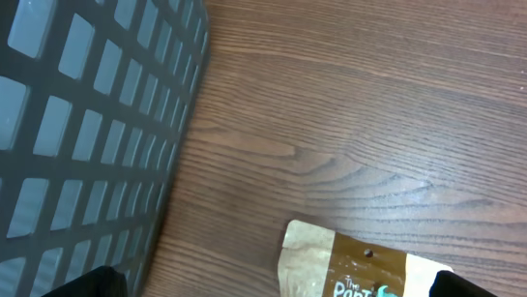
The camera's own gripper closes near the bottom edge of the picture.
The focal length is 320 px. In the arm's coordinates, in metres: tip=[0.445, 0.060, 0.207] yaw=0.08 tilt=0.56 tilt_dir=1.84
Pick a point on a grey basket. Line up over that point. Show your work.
Grey basket: pixel (84, 68)
Going straight down, the gripper lands at: (297, 231)
Gap right in the image ≈ -0.090 m
Gap up in the image ≈ 0.086 m
Image right, in the arm's axes = (cos(yaw), sin(yaw)) = (cos(0.08), sin(0.08)) = (0.997, 0.080)
Image up, in the arm's axes = (-sin(yaw), cos(yaw)) = (-0.080, 0.997)
Move = gap right × image right + gap up × image up = -0.090 × (0.997, 0.080) + 0.086 × (-0.080, 0.997) = (-0.097, 0.079) m
Goal = tip + move = (0.445, 0.060) + (-0.097, 0.079) = (0.348, 0.139) m
Distance to move = √((-0.097)² + 0.079²) = 0.125 m
Lined up before moving (within 0.02 m)? 0.125 ≥ 0.02, so no
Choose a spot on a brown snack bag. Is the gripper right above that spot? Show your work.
Brown snack bag: pixel (334, 267)
Going straight down, the gripper lands at: (297, 231)
Gap right in the image ≈ 0.033 m
Gap up in the image ≈ -0.031 m
Image right, in the arm's axes = (cos(yaw), sin(yaw)) = (cos(0.08), sin(0.08)) = (0.997, 0.080)
Image up, in the arm's axes = (-sin(yaw), cos(yaw)) = (-0.080, 0.997)
Move = gap right × image right + gap up × image up = 0.033 × (0.997, 0.080) + (-0.031) × (-0.080, 0.997) = (0.035, -0.028) m
Goal = tip + move = (0.445, 0.060) + (0.035, -0.028) = (0.480, 0.032) m
Distance to move = √(0.035² + (-0.028)²) = 0.045 m
Lined up (within 0.02 m)? 0.045 ≥ 0.02, so no
